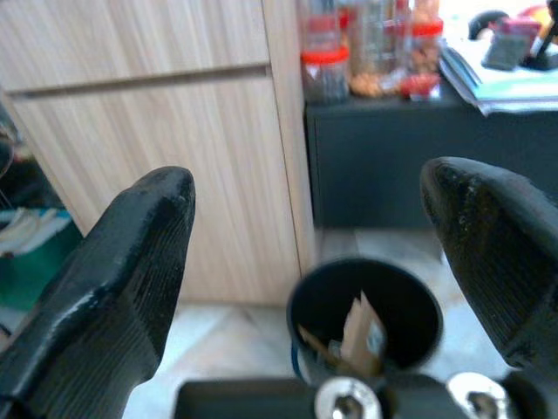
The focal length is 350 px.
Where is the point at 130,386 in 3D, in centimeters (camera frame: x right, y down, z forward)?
(-2.7, 3.4, 6.6)

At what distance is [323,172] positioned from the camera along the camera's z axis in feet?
2.757

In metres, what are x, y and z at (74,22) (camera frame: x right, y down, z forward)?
(-0.321, -0.290, 0.564)

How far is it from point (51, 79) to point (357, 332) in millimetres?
716

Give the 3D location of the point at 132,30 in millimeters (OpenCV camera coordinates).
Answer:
(-227, -274, 557)

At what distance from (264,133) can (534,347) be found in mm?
590

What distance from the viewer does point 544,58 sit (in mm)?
661

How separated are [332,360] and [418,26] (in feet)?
2.439

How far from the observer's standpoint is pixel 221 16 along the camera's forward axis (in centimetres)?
52.2

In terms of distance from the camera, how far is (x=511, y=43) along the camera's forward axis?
668 mm

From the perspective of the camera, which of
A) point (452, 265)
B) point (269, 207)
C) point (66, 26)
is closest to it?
point (452, 265)

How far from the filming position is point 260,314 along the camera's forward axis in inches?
40.05

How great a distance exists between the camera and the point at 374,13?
72.7cm

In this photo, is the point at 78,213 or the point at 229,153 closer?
the point at 229,153

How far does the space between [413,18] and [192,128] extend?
1.823 ft

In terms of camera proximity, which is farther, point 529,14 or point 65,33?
point 529,14

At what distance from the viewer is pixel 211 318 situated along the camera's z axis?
103.3 cm

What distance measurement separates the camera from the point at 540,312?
0.197 feet

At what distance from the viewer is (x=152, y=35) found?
0.556 m

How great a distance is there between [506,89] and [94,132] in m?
0.776

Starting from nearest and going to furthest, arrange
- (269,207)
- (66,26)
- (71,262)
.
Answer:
1. (71,262)
2. (66,26)
3. (269,207)

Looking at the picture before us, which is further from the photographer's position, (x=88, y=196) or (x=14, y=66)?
(x=88, y=196)

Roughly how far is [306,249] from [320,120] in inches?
11.06
